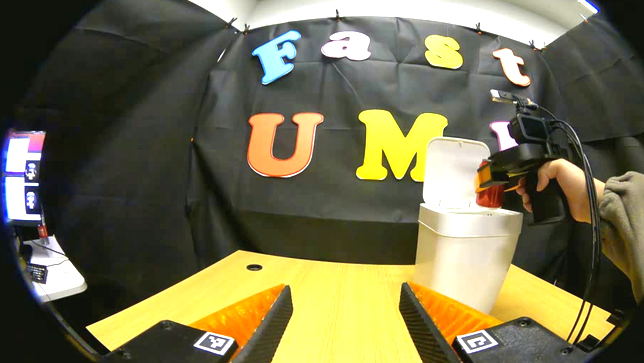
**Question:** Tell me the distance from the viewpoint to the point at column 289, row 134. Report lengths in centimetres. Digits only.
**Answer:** 82.9

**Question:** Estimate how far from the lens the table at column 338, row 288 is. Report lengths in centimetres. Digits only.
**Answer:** 51.5

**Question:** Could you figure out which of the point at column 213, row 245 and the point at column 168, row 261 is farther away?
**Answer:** point at column 213, row 245

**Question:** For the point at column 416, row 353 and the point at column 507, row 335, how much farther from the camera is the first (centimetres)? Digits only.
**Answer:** 19.7

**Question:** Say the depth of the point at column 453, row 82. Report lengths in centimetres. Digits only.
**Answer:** 75.5

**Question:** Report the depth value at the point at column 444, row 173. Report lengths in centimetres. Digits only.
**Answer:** 48.4

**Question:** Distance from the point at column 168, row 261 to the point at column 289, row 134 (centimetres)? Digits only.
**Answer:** 73.5

